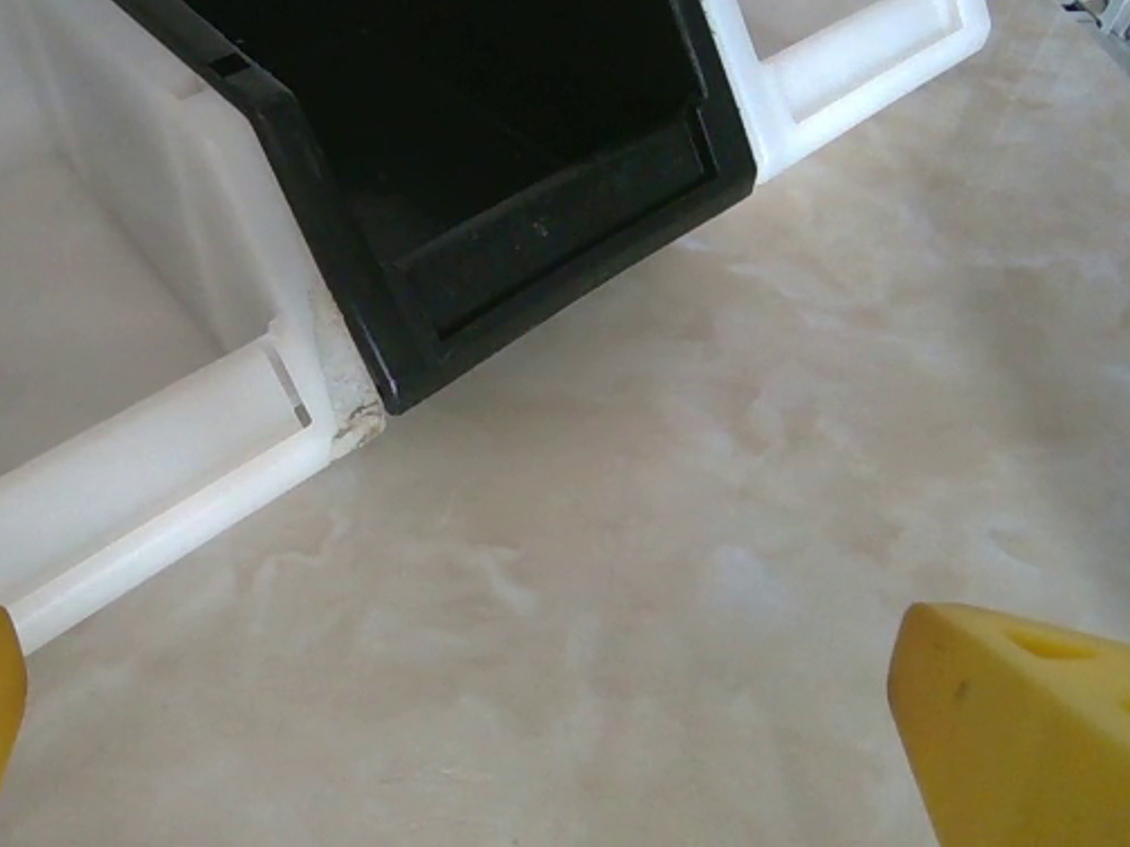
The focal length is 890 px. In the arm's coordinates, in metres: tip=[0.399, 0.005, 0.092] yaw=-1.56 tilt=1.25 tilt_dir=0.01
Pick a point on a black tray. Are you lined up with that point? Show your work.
Black tray: pixel (414, 64)
Where the gripper would land if lowered straight down: below the picture
Offset right in the picture: about -0.014 m
Offset up in the picture: about 0.245 m
Picture right, in the arm's axes = (cos(yaw), sin(yaw)) = (cos(-1.56), sin(-1.56)) = (0.011, -1.000)
Picture up, in the arm's axes = (-sin(yaw), cos(yaw)) = (1.000, 0.011)
Move = offset right * picture right + offset up * picture up = -0.014 * (0.011, -1.000) + 0.245 * (1.000, 0.011) = (0.245, 0.017) m
Target = tip + move = (0.399, 0.005) + (0.245, 0.017) = (0.644, 0.022) m
Length of the move = sqrt(0.245^2 + 0.017^2) = 0.246 m
Lined up (within 0.02 m)? 0.246 >= 0.02, so no
